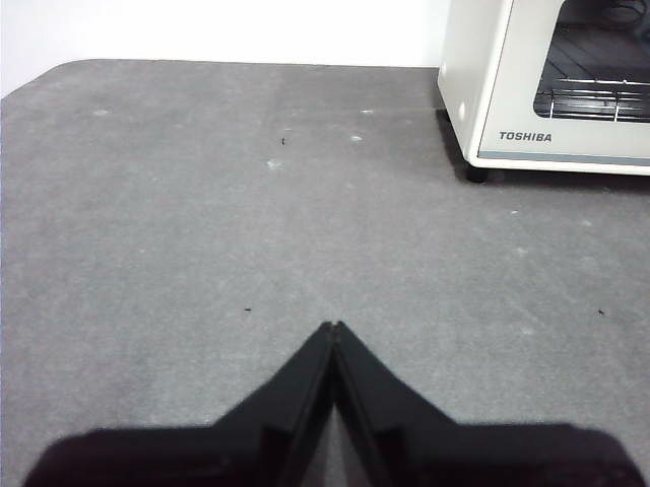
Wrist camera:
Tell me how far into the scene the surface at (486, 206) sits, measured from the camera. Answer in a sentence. It's about 377mm away.
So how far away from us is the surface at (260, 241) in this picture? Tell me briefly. About 330mm.
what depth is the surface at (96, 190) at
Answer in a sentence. The surface at (96, 190) sits about 378mm away.
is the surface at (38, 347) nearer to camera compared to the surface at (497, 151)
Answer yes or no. Yes.
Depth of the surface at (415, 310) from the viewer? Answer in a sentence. The depth is 280mm.
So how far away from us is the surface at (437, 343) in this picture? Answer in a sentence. The depth is 260mm.
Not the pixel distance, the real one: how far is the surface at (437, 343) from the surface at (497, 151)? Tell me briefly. Just about 189mm.
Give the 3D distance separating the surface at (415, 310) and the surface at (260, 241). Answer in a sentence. It comes to 122mm.
